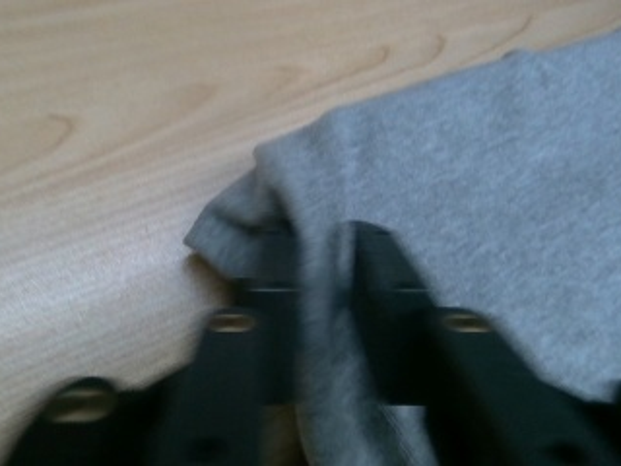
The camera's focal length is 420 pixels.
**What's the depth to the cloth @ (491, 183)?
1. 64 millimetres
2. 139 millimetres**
2

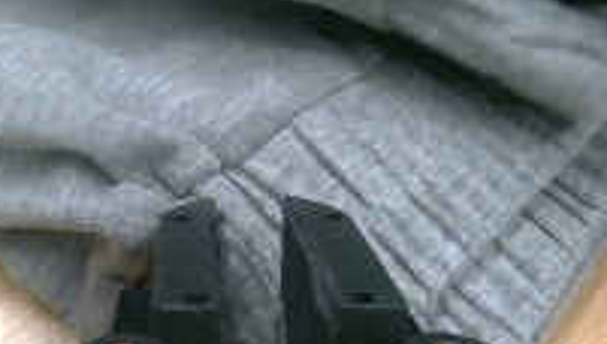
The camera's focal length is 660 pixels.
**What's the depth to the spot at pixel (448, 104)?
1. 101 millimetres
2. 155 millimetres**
2

